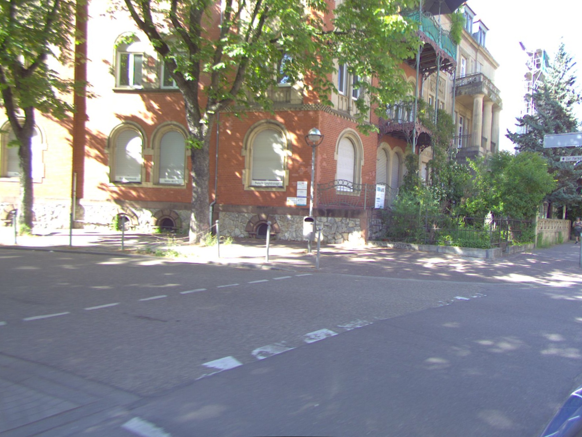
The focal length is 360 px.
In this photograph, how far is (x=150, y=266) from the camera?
27.0 feet

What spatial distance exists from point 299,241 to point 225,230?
333 cm

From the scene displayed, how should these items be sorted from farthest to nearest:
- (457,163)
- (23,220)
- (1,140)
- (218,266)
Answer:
(457,163) → (1,140) → (23,220) → (218,266)

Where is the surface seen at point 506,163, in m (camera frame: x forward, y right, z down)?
(19.71, 11.85, -2.92)

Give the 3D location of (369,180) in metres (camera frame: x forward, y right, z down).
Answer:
(16.85, 3.66, -1.69)

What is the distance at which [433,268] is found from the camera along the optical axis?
9.52 m

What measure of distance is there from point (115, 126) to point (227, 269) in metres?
11.2

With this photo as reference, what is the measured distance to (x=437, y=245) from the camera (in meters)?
12.7

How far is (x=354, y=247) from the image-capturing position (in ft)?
41.9

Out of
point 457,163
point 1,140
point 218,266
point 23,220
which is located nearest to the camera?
point 218,266

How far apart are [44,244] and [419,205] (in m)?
12.7

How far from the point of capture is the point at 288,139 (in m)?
14.5

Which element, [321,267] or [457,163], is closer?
[321,267]

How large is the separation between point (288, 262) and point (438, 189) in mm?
10235

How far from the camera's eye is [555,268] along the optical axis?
10571 mm

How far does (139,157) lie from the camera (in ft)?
53.3

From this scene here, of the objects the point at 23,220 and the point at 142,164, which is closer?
the point at 23,220

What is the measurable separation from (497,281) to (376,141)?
32.7ft

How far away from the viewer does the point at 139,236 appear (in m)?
13.4

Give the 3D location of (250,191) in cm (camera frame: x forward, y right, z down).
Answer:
(1497, -166, -110)

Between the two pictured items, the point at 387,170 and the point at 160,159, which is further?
the point at 387,170

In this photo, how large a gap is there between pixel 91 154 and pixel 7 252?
7.69 metres

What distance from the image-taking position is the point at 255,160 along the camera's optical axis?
15.2 meters
